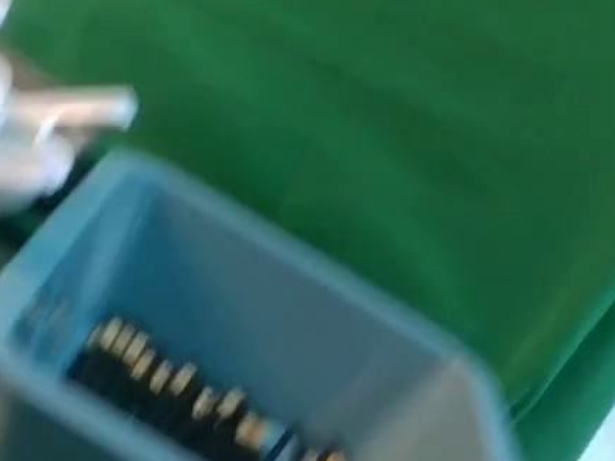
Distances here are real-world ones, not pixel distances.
The vector from the point at (348, 104) to the point at (397, 458) has a length of 19.0 cm.
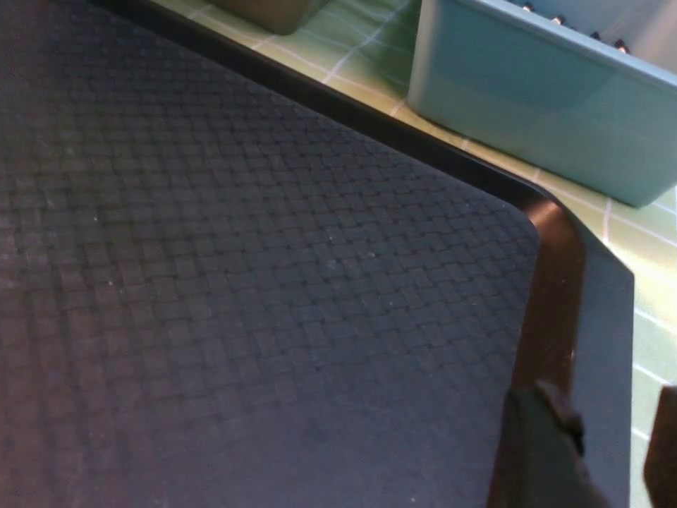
The vector from the point at (356, 194) to the point at (516, 195) has a length of 9.6 cm.
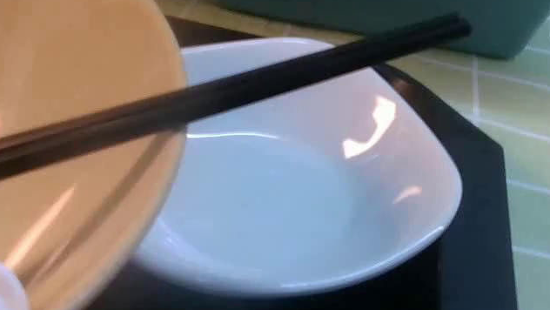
The vector from the point at (224, 132) to the point at (195, 297) has a length of 8.0 cm.
